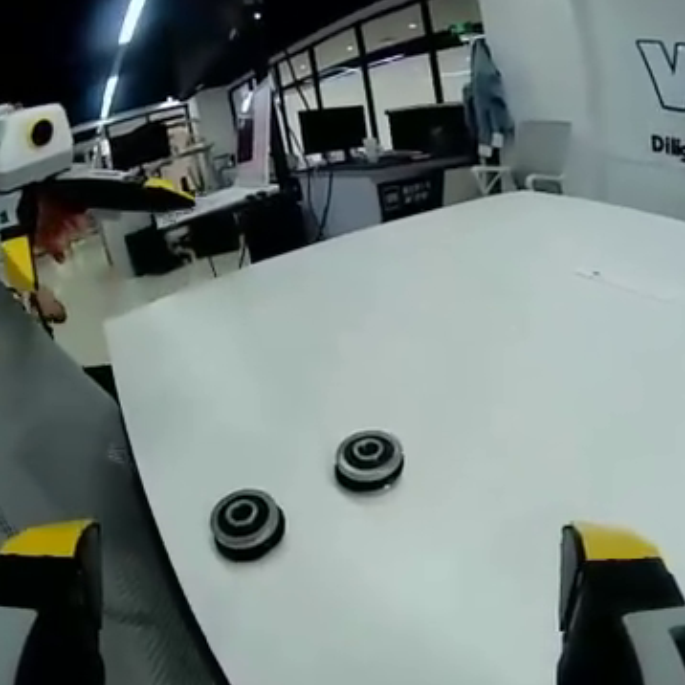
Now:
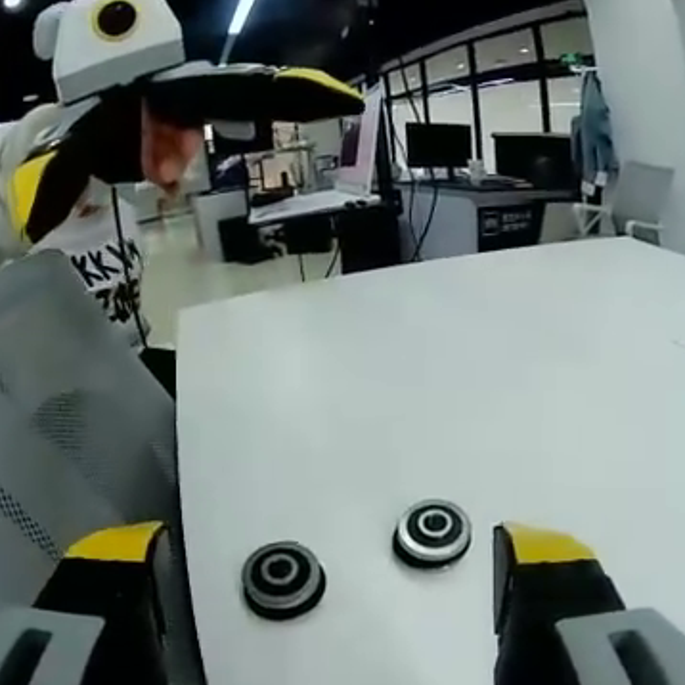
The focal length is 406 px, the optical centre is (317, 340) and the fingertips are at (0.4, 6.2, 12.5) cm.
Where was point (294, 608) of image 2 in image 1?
[261, 544]
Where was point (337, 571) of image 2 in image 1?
[292, 506]
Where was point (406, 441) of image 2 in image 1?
[332, 389]
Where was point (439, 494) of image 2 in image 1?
[370, 427]
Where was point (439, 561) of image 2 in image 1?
[378, 481]
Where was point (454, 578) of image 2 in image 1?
[395, 496]
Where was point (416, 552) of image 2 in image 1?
[356, 476]
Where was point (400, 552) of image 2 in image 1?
[343, 479]
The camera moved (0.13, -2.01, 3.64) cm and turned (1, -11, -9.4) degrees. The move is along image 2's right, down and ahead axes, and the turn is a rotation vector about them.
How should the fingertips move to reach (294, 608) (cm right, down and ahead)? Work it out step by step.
Match in image 1: (261, 544)
Lens distortion: too large to triangulate
Estimated depth ~ 17.0 cm
Right of the camera ~ -1.1 cm
Down from the camera ~ 13.3 cm
From the fingertips = (right, down, depth) - fingertips = (-1.1, 13.3, 17.0) - (0.4, 6.2, 12.5) = (-1.5, 7.1, 4.5) cm
Between the fingers? no
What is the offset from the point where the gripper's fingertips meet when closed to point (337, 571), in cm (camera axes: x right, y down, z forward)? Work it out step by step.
Match in image 1: (292, 506)
Lens distortion: too large to triangulate
Estimated depth ~ 20.1 cm
Right of the camera ~ 1.2 cm
Down from the camera ~ 12.9 cm
From the fingertips = (right, down, depth) - fingertips = (1.2, 12.9, 20.1) - (0.4, 6.2, 12.5) = (0.8, 6.7, 7.6) cm
Between the fingers? no
